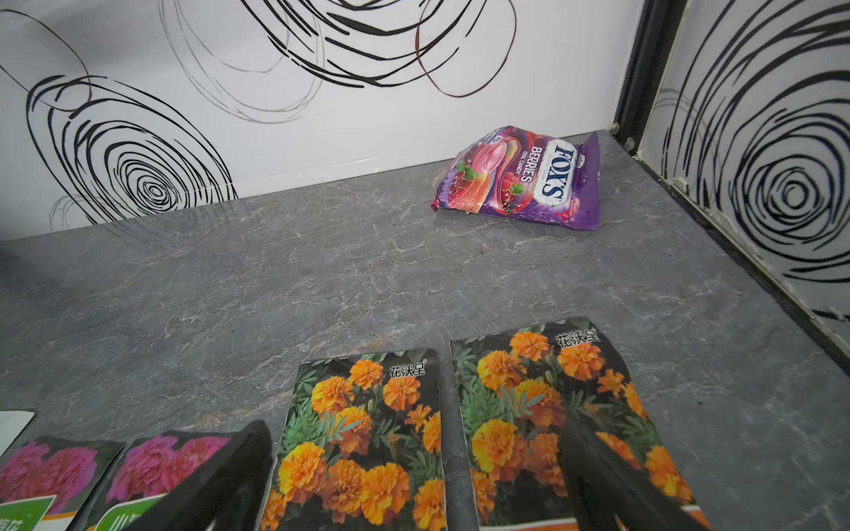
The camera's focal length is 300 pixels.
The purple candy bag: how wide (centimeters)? 15.6
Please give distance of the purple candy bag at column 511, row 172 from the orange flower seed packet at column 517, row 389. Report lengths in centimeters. 21.1
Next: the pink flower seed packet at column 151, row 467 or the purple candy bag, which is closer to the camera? pink flower seed packet
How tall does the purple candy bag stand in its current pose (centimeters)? 4.0
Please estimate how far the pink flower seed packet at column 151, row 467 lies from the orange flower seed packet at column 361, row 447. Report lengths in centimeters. 15.1
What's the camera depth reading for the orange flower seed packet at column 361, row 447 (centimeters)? 19.3
